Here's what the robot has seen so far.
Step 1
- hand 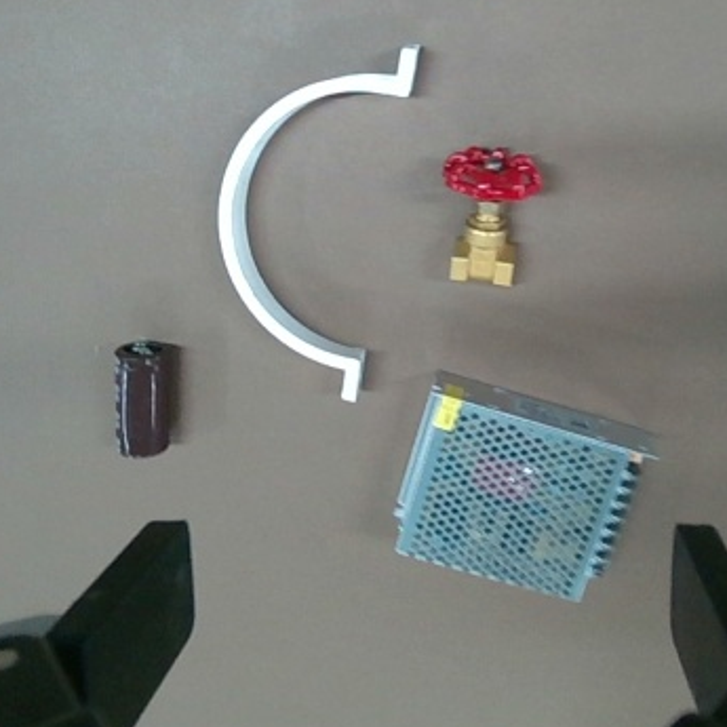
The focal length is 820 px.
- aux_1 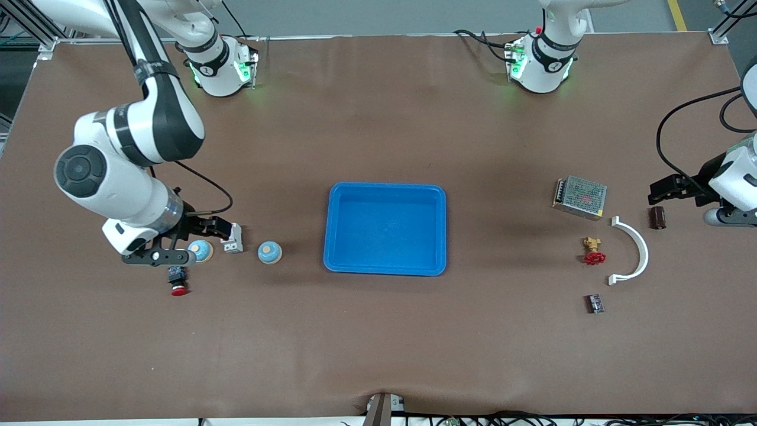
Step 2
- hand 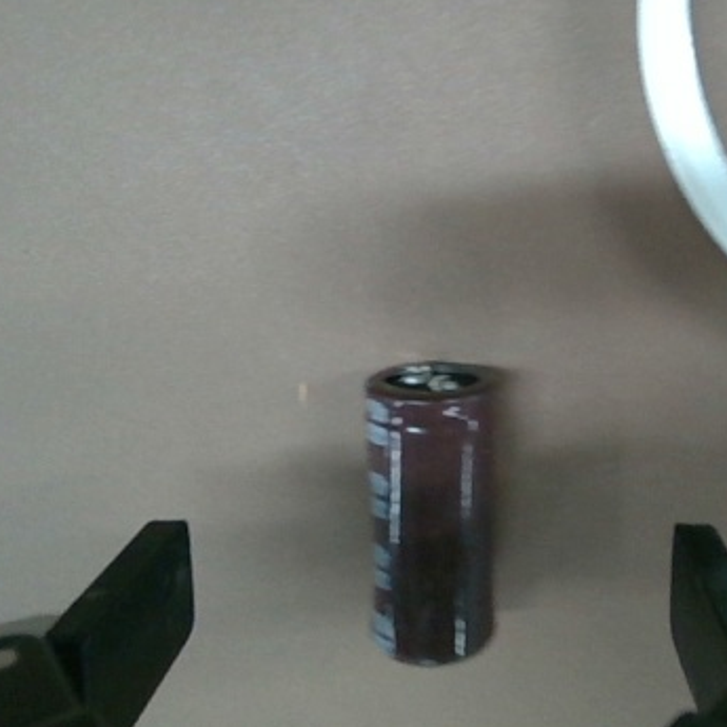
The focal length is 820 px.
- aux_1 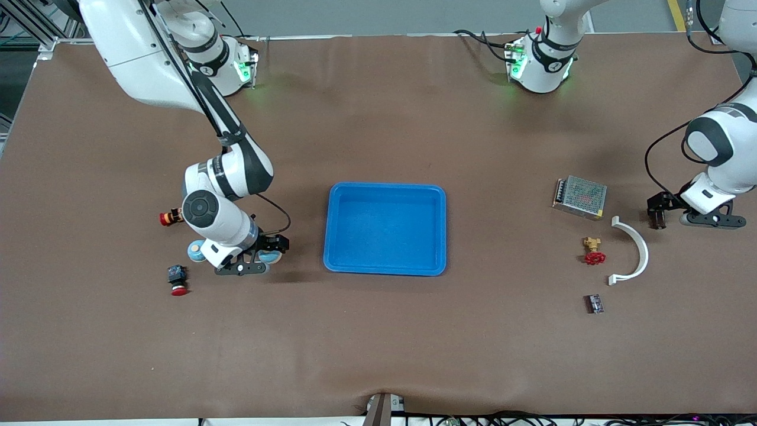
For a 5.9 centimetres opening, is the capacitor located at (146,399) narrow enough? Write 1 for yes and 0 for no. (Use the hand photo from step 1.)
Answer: 1
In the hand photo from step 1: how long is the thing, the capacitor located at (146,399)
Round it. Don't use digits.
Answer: seven centimetres
